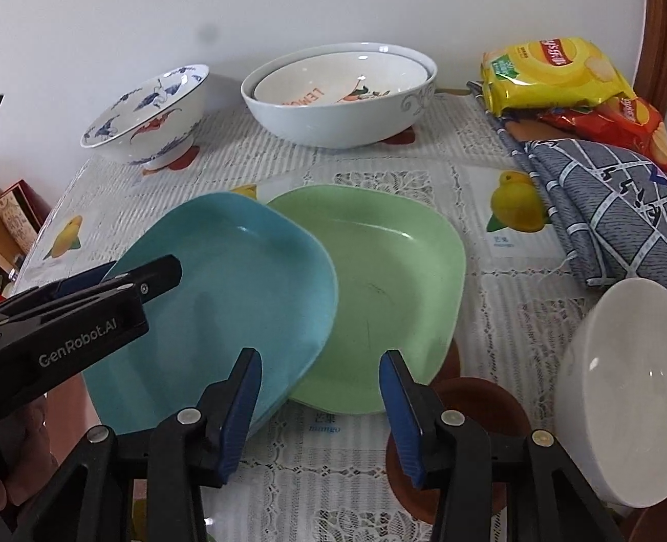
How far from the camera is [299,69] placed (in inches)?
12.72

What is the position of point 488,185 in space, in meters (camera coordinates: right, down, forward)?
(0.132, -0.073, 0.239)

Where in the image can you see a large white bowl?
(339, 98)

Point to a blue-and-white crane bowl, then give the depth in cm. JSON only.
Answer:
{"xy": [149, 118], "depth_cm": 24.2}

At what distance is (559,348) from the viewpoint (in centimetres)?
16.0

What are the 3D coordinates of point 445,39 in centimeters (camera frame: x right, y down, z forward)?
(15.2, -30.6, 31.5)

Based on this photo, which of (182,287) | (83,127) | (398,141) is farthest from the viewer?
(83,127)

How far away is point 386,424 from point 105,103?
0.583 metres

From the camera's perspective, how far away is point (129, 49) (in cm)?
30.2

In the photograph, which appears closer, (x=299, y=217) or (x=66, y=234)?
(x=299, y=217)

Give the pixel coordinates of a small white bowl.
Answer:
(636,400)

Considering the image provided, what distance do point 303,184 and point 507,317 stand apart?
0.187 metres

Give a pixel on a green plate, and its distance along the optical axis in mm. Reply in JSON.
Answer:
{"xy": [390, 287], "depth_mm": 200}

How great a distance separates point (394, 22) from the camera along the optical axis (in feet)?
0.999

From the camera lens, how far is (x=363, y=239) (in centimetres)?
22.3

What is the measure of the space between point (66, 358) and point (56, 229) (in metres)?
0.387

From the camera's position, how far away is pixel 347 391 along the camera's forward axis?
6.14 inches

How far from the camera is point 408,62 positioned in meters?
0.287

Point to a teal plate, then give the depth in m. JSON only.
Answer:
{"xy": [221, 298], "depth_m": 0.168}

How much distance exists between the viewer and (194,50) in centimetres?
32.6

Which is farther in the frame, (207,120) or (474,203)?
(207,120)

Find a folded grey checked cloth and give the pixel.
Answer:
(620, 216)

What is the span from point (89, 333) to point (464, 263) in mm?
179
